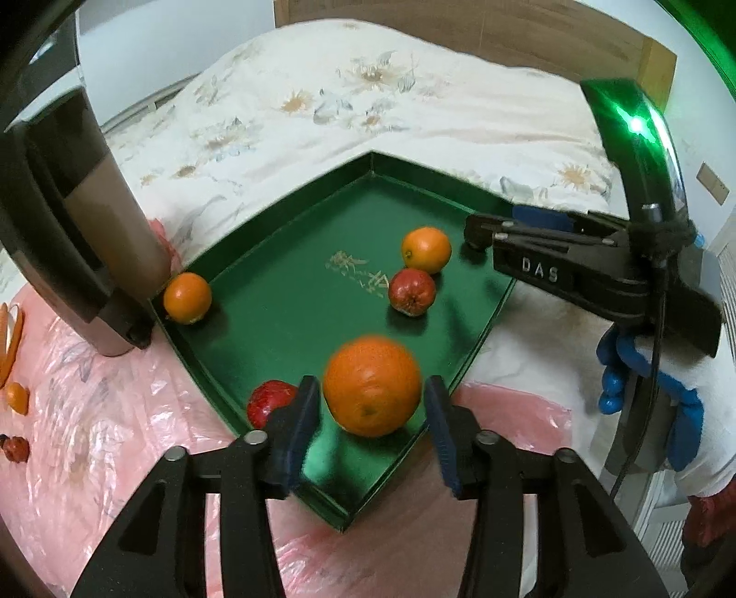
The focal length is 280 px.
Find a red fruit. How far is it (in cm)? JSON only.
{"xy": [412, 291], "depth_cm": 18.2}
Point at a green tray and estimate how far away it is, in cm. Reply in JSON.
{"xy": [297, 281], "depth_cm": 22.4}
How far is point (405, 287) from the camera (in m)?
0.18
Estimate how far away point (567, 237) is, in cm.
11.0
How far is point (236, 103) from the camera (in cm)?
49.8
